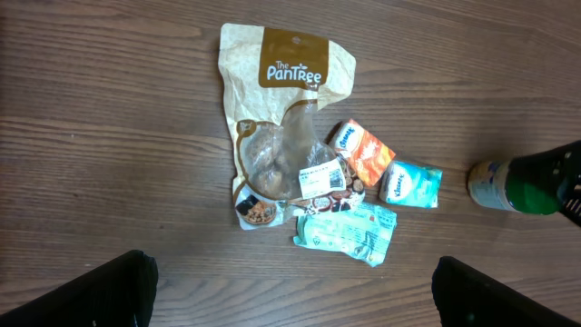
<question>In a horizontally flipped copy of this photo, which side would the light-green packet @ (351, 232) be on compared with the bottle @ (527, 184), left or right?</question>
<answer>Right</answer>
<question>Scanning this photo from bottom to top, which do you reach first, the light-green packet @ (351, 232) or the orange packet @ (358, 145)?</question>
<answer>The light-green packet</answer>
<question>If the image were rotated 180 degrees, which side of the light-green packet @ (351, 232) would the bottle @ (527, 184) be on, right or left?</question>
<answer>Left</answer>
